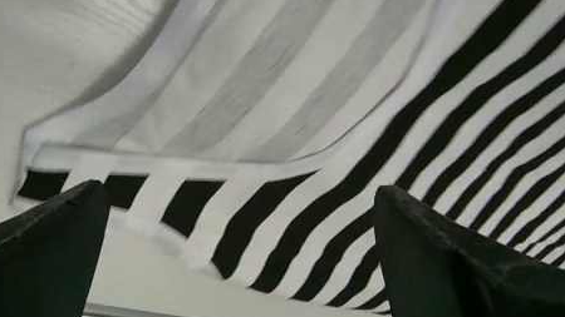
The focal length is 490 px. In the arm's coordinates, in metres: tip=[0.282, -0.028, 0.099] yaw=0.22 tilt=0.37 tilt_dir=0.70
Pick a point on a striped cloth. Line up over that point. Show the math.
Striped cloth: at (422, 13)
Where the gripper would land: (177, 51)
Offset right in the image ≈ 0.121 m
Offset up in the image ≈ 0.000 m
Image right, in the arm's axes = (cos(yaw), sin(yaw)) = (cos(0.22), sin(0.22)) = (0.976, 0.218)
Image up, in the arm's axes = (-sin(yaw), cos(yaw)) = (-0.218, 0.976)
Move = offset right * image right + offset up * image up = 0.121 * (0.976, 0.218) + 0.000 * (-0.218, 0.976) = (0.118, 0.026) m
New position = tip + move = (0.282, -0.028) + (0.118, 0.026) = (0.400, -0.002) m
Length of the move = sqrt(0.118^2 + 0.026^2) = 0.121 m
Lined up already (within 0.02 m)? 0.121 >= 0.02, so no
